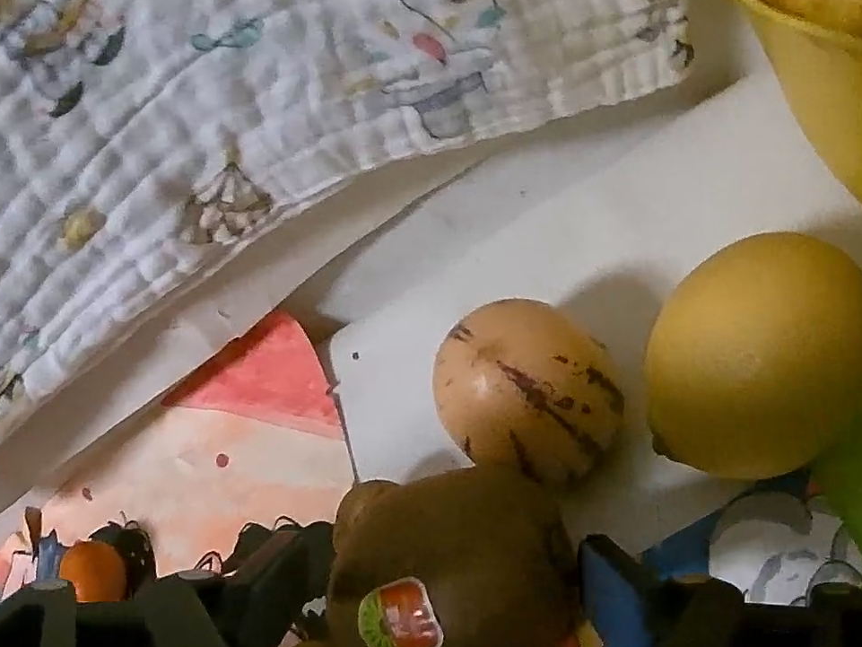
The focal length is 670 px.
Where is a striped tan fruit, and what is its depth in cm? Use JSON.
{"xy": [527, 391], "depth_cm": 16.1}
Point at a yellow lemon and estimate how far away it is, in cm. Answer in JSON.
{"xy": [764, 353], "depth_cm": 12.9}
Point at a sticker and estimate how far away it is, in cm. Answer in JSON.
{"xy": [402, 620], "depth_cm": 14.1}
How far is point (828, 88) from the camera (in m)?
0.122
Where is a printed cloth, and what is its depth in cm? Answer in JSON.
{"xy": [118, 38], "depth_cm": 15.5}
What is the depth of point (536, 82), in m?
0.190
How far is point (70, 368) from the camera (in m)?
0.225
